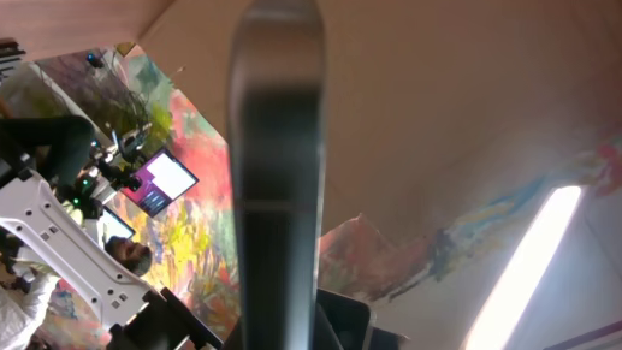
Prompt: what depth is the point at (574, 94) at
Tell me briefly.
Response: The depth is 76.8 cm.

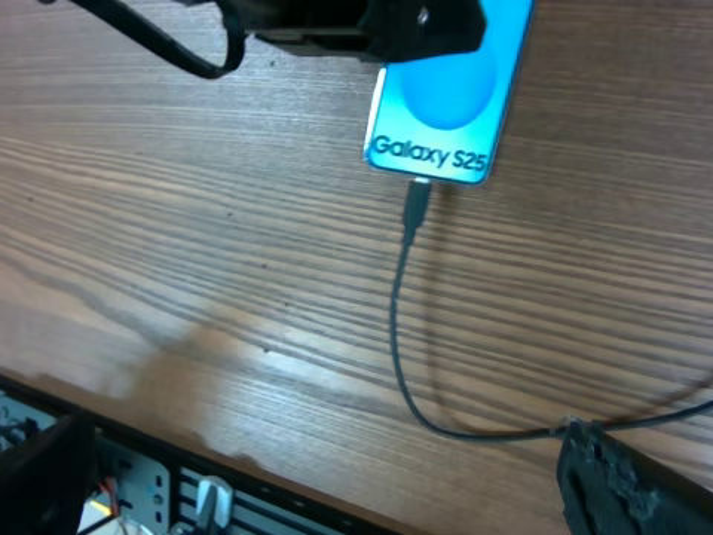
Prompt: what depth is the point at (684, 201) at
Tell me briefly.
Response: The depth is 24.1 cm.

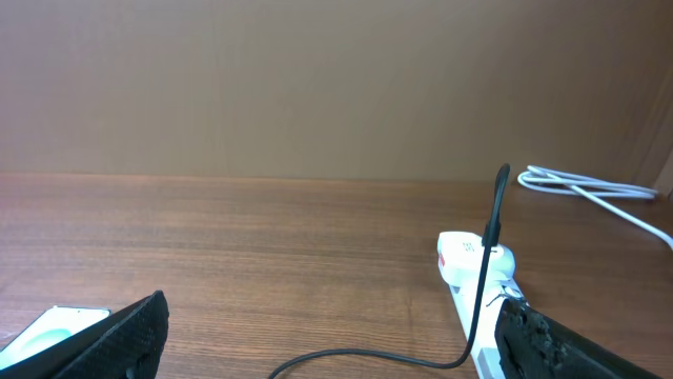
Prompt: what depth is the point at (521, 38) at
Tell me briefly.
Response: The depth is 52.7 cm.

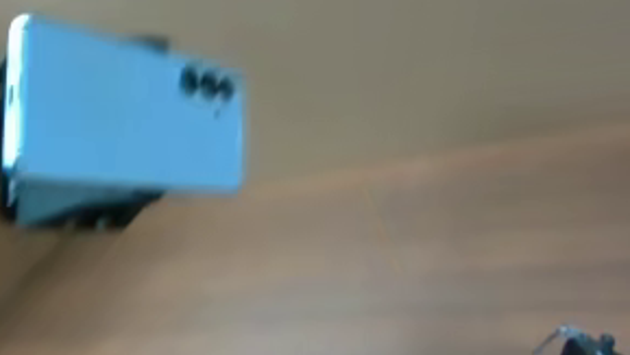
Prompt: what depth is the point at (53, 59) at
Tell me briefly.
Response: The depth is 29.7 cm.

